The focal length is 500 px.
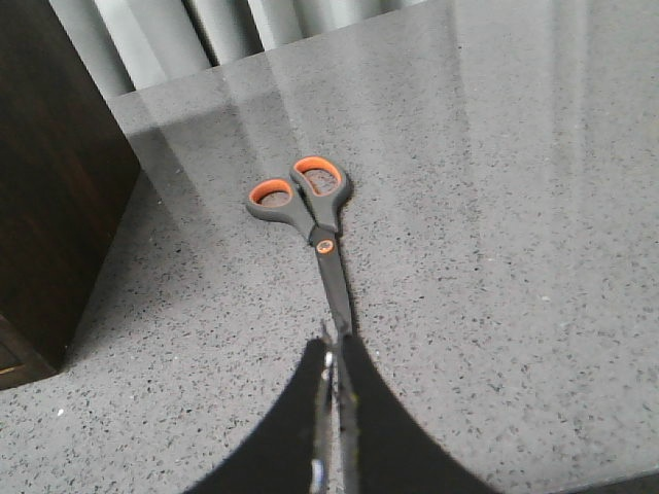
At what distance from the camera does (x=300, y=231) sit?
1.122 ft

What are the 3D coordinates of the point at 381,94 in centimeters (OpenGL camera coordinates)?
(4.7, 14.0, -49.7)

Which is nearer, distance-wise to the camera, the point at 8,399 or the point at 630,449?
the point at 630,449

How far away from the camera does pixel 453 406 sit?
22.0 centimetres

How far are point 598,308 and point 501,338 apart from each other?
47mm

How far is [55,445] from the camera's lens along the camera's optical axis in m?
0.261

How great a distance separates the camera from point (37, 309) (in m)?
0.295

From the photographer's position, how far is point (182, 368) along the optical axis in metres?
0.279

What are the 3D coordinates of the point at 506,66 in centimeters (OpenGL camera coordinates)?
(16.1, 15.8, -47.2)

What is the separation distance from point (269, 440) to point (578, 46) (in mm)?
498

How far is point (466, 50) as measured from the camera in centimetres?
52.5

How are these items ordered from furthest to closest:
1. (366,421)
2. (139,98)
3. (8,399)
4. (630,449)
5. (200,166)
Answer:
(139,98) → (200,166) → (8,399) → (630,449) → (366,421)

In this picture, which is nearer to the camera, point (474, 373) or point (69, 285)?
point (474, 373)

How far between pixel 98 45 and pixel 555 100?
59.7 cm

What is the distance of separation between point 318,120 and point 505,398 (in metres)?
0.335

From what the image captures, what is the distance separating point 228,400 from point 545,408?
0.483 ft

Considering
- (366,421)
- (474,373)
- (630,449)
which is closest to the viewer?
(366,421)

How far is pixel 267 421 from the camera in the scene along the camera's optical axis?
0.079 metres

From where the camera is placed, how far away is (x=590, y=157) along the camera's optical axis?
0.331 metres

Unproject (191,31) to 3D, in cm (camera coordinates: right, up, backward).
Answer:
(-19.3, 27.8, -69.0)

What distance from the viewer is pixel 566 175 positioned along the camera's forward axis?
32.4 centimetres

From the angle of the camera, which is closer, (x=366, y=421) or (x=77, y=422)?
(x=366, y=421)

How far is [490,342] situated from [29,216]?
0.273 m
